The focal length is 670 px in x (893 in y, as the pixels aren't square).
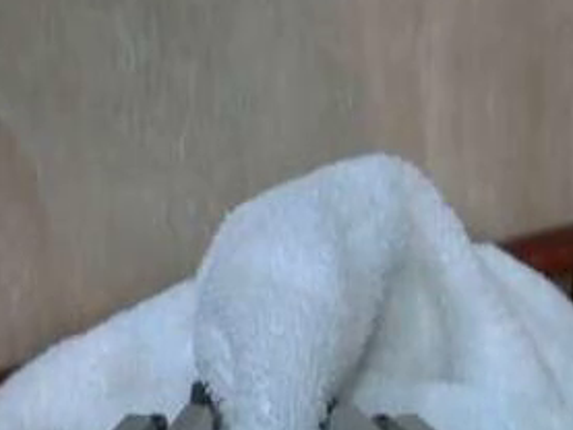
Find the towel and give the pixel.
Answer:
[327, 278]

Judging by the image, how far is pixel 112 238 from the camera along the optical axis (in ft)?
0.893

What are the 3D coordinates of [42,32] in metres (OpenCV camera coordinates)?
(-0.086, -0.048, 0.229)

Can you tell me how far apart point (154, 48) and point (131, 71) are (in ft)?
0.035

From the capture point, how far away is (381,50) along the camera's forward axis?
26.1 cm

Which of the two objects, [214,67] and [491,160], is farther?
[491,160]

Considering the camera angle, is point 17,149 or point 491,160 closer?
point 17,149

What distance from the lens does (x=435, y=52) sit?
0.875 ft

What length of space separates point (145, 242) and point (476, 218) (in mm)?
146

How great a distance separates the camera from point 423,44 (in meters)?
0.264

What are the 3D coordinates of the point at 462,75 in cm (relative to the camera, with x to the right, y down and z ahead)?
(6.9, -4.2, 27.4)

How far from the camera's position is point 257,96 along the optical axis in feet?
0.848

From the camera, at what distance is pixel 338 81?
26.3 centimetres

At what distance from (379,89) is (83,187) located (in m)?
0.120

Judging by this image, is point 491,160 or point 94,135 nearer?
point 94,135

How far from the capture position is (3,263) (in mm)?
266

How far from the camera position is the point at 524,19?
0.882 feet

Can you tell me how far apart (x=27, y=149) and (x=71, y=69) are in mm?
31
